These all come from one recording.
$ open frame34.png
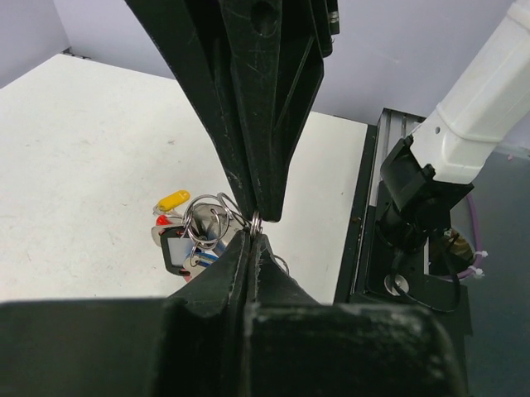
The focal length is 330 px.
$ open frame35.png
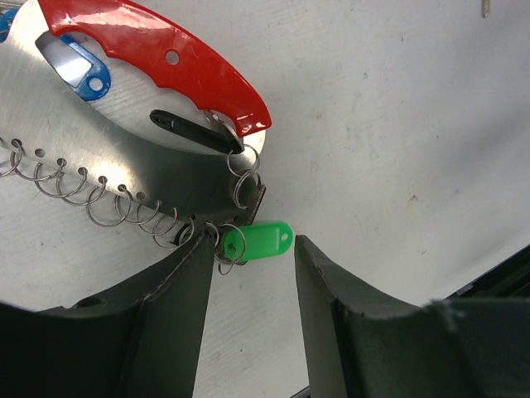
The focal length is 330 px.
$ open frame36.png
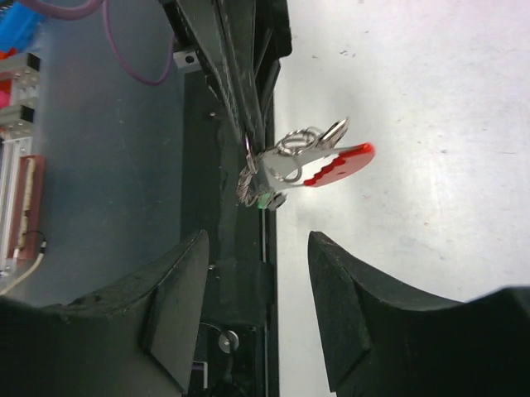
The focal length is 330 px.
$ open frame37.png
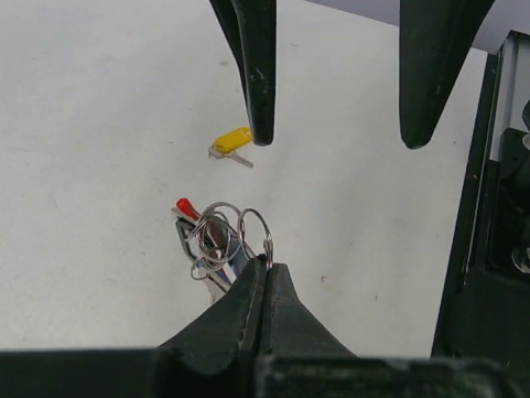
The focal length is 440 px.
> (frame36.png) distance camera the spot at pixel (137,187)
It's roughly 55.5 cm from the lens.
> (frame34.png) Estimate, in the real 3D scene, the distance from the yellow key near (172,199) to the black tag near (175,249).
My estimate is 31.4 cm.
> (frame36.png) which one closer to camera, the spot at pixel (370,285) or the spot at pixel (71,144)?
The spot at pixel (370,285), it seems.
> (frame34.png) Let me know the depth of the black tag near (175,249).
16.9 cm, roughly.
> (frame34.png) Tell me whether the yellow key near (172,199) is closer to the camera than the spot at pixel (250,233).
No
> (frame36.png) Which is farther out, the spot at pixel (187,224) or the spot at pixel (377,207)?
I think the spot at pixel (187,224).
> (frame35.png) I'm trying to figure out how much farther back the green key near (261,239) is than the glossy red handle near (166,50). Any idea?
By about 5.3 cm.
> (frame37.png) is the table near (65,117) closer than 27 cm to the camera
No
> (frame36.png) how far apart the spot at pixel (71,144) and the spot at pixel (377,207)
About 57.2 cm, straight-line.
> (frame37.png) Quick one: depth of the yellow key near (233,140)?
Approximately 47.8 cm.
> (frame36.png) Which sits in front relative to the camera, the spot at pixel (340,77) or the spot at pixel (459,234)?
I'd say the spot at pixel (459,234).
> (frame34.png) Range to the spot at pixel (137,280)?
The spot at pixel (137,280) sits about 39.3 cm away.
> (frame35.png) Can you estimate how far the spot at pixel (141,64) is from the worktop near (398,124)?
Estimated: 17.4 cm.
